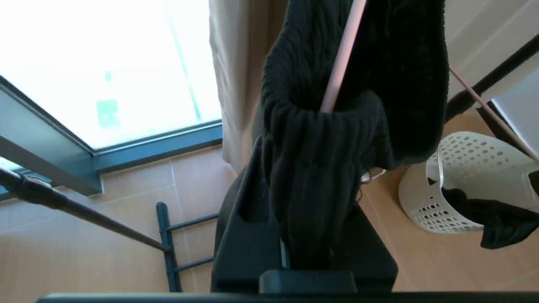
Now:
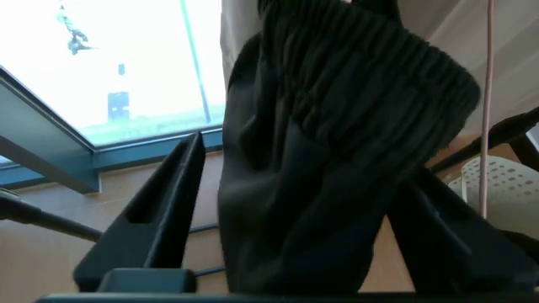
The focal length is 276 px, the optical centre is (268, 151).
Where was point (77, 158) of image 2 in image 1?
[80, 162]
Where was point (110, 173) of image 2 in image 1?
[111, 174]
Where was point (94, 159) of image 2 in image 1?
[95, 162]
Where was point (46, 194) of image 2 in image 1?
hidden
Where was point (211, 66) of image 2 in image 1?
[201, 66]
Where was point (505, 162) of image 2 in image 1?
[478, 136]
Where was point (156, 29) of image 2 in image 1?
[147, 34]
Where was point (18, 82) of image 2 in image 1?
[21, 92]
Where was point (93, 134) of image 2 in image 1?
[91, 139]
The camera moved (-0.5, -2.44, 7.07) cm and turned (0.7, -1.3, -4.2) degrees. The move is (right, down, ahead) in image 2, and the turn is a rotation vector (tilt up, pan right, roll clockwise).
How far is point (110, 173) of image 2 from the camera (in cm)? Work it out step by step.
In image 1: (111, 174)
Lens distortion: small
With the camera's turn undone = (111, 174) rotated by (-0.7, 1.3, 4.2) degrees = (118, 166)
Disparity in x = 118 - 110 = 8 px, too small to triangulate
Depth ≈ 117.0 cm
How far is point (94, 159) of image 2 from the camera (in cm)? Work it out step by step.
In image 1: (95, 162)
Lens distortion: small
With the camera's turn undone = (95, 162) rotated by (-0.7, 1.3, 4.2) degrees = (103, 153)
Disparity in x = 103 - 94 = 9 px, too small to triangulate
Depth ≈ 115.8 cm
